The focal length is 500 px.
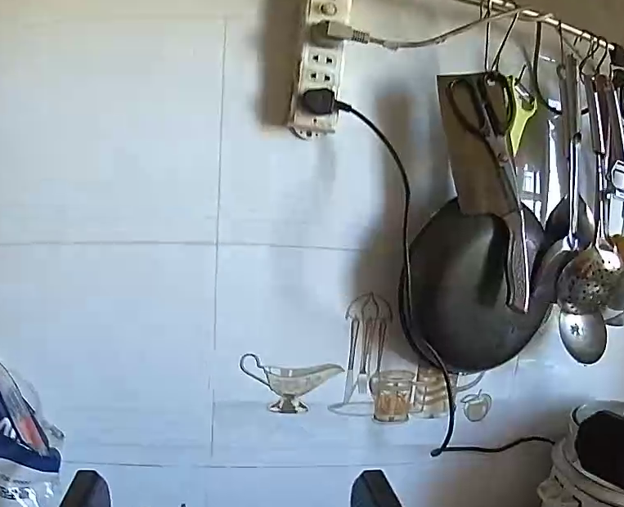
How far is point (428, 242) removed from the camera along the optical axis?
583mm

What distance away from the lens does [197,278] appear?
1.935 feet

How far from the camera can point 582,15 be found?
58.0 centimetres

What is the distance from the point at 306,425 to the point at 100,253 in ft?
1.122

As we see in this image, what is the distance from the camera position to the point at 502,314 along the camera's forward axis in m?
0.598

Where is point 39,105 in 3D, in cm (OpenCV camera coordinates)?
(-32.1, -19.7, 53.6)

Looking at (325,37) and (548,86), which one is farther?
(548,86)

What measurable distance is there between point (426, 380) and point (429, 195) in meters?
0.246

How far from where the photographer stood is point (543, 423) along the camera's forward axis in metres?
0.713

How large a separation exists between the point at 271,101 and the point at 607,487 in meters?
0.646

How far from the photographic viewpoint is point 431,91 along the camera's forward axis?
0.636 m

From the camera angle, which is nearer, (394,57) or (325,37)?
(325,37)

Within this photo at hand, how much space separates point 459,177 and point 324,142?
16.7 cm

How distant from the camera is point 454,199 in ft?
1.944

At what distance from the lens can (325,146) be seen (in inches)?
24.13

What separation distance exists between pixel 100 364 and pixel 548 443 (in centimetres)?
69.4

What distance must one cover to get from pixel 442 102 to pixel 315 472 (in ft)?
1.663

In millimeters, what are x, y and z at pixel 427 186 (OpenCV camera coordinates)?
(150, -91, 641)

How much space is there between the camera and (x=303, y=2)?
1.950ft

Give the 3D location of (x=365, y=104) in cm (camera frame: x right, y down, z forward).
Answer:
(7.1, -19.0, 61.9)
